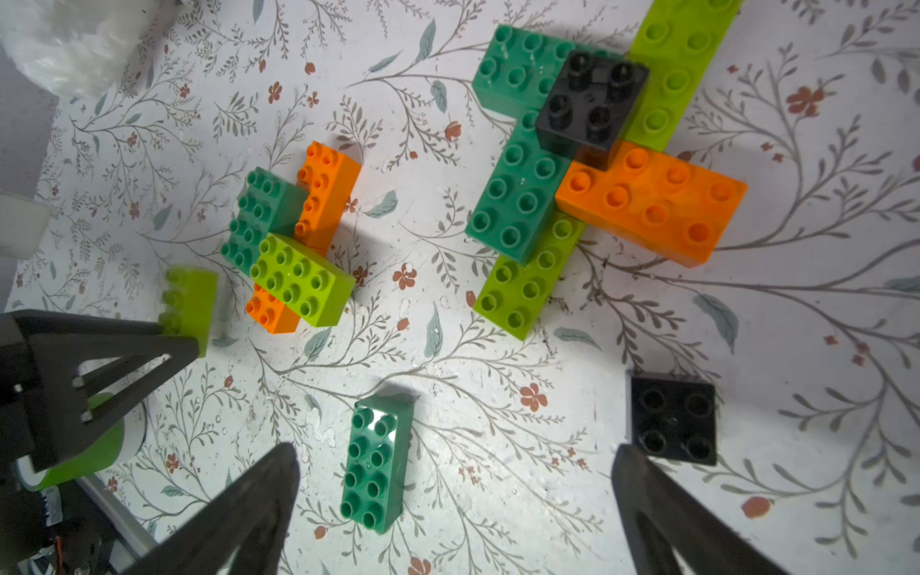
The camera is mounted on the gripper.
**Question:** As the wrist camera sees it, which direction, left or right, takes the gripper away from contact with the lime green brick at (298, 276)?
**Answer:** Right.

**Question:** If the image is cropped to the columns between its left edge and the orange brick at (656, 200)'s center, is the lime green brick at (298, 276)'s center inside the crop?
**Answer:** Yes.

**Question:** Which would a tape measure from the camera show a smaller reading for, the lime green brick at (298, 276) or the orange brick at (656, 200)?
**Answer:** The orange brick.

**Question:** If the gripper moved left, as seen from its wrist camera, would that carry it toward the black square at (672, 418)?
**Answer:** No.

**Question:** Relative to the gripper, which way, left or right in the camera view, is the orange brick at (656, 200)'s sideways misalignment?
**Answer:** Right.

**Question:** The black square at (672, 418) lands on which side, right or left, if the image is flipped top-to-bottom?
**Answer:** Right.

